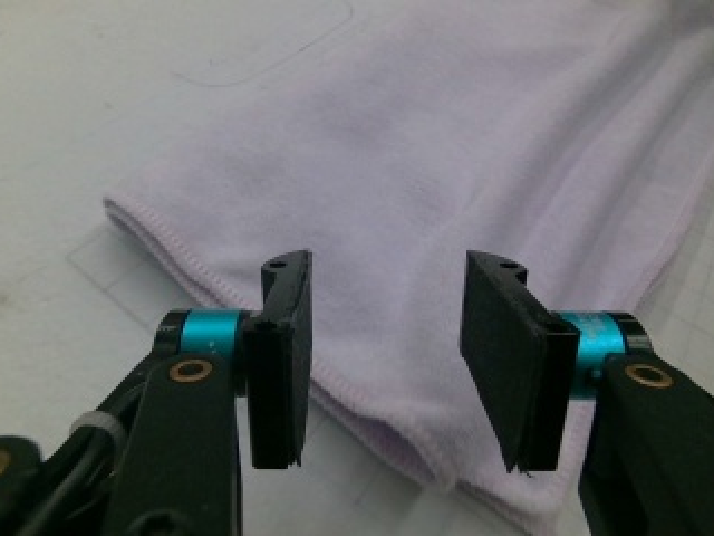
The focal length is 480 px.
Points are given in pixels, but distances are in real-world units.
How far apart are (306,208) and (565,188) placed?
12.7cm

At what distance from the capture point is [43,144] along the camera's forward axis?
221 mm

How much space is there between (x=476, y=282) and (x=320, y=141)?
150 millimetres

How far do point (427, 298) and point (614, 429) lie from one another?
0.12 m

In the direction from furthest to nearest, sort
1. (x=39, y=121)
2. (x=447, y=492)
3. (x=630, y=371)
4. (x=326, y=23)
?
(x=326, y=23)
(x=39, y=121)
(x=447, y=492)
(x=630, y=371)

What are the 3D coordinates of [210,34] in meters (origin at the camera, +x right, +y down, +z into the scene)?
(-0.091, -0.146, 0.297)

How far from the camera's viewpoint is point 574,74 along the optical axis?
289mm

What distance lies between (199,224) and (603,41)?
292 millimetres

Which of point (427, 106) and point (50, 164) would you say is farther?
point (427, 106)

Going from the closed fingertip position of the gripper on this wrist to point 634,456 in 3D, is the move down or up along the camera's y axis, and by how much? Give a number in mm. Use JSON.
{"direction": "down", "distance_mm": 17}

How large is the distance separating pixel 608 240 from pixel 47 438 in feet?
0.77

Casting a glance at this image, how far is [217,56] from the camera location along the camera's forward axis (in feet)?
0.93

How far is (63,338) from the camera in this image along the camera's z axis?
0.536ft

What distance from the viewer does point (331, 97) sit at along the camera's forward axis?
24.8 cm

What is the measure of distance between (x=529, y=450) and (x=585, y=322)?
2.3cm

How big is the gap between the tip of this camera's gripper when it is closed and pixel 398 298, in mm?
72

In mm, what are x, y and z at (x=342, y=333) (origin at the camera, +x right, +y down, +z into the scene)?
(-5, 24, 174)

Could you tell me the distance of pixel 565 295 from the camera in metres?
0.20

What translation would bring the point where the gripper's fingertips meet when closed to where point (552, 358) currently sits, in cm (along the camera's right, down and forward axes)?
(2.3, 0.7, -3.8)

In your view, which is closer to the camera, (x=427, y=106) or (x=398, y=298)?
(x=398, y=298)

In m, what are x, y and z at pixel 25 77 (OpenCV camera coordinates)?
(-0.178, -0.102, 0.250)

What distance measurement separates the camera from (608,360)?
0.07 m

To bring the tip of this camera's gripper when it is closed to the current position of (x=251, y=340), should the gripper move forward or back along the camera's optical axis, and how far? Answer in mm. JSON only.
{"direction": "back", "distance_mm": 39}

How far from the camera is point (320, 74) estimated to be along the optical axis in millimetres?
257

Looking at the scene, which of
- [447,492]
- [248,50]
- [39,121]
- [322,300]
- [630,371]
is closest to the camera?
[630,371]

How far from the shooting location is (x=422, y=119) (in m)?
0.26
